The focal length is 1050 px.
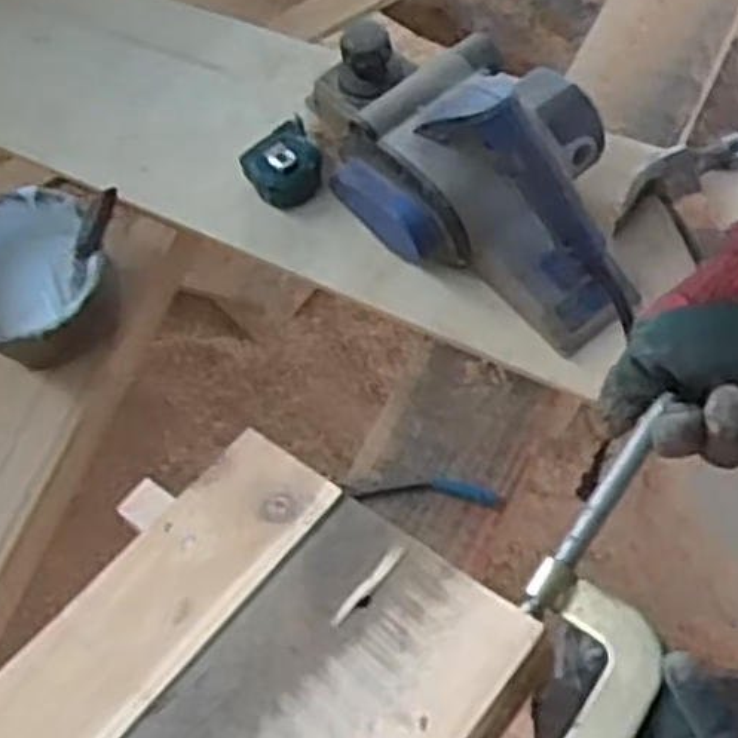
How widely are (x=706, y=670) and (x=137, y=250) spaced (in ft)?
2.576

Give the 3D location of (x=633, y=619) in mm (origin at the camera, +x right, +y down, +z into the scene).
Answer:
(115, 109, 464)

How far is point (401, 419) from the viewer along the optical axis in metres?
0.827

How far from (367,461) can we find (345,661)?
0.342m

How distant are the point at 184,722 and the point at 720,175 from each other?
0.611m

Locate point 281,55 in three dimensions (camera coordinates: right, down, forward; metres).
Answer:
(-0.083, -0.297, 0.986)

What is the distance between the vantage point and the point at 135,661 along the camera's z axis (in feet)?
1.667

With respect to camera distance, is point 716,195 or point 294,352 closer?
point 716,195

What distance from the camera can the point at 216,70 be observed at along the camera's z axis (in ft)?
3.258

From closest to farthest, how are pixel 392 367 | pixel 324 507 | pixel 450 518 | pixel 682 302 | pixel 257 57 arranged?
pixel 682 302 < pixel 324 507 < pixel 450 518 < pixel 257 57 < pixel 392 367

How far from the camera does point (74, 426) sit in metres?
0.878

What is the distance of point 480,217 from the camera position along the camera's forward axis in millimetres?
796

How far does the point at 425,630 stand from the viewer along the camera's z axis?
47.2 centimetres

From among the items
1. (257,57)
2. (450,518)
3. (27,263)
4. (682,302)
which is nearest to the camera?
(682,302)

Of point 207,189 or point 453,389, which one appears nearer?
point 453,389

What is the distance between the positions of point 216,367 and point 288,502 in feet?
3.022

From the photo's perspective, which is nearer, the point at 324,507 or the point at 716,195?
the point at 324,507

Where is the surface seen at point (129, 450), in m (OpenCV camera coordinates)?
(-0.312, 0.106, 1.389)

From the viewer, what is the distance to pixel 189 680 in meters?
0.493

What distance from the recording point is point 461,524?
0.775 meters

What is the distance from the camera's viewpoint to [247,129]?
0.948 metres

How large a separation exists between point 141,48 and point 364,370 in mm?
569

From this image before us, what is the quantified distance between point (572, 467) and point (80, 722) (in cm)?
94.1
